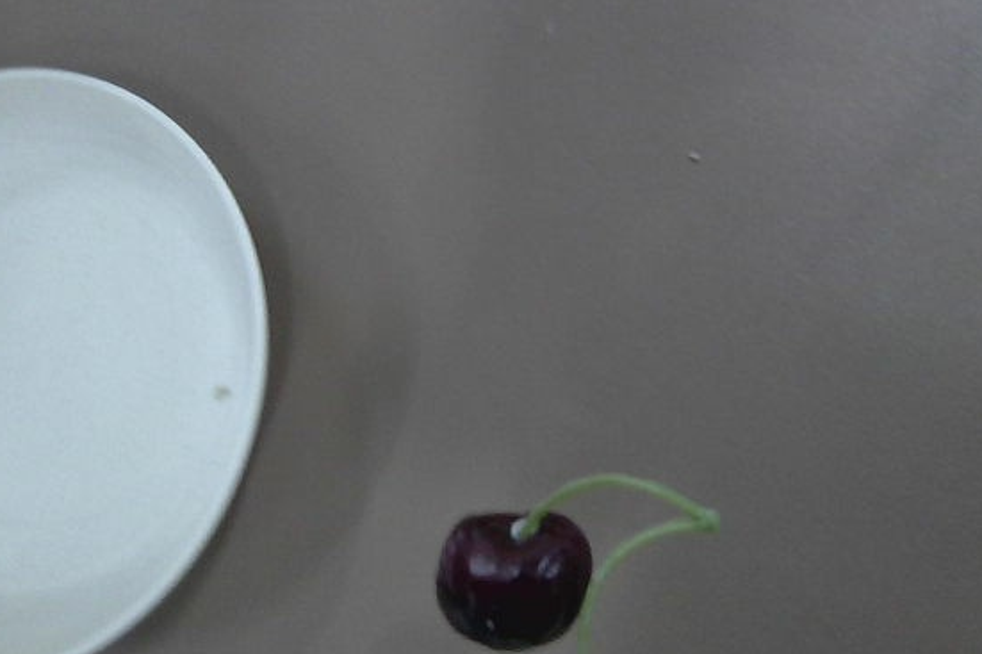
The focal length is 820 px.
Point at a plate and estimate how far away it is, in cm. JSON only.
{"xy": [111, 307], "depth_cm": 29.0}
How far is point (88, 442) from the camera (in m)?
0.28
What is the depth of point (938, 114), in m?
0.26
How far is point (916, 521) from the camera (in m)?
0.23
